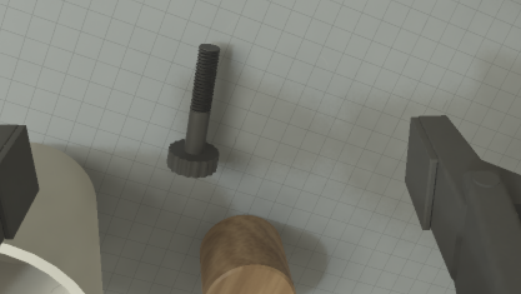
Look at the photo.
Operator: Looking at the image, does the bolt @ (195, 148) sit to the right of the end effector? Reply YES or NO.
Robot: NO.
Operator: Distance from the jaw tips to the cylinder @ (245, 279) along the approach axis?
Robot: The cylinder @ (245, 279) is 5.2 cm ahead.
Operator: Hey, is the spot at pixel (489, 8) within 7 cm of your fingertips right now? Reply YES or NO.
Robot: NO.
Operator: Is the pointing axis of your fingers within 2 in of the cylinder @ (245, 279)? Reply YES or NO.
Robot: NO.
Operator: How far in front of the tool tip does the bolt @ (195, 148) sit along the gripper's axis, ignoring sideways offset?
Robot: That'd be 7.5 cm.
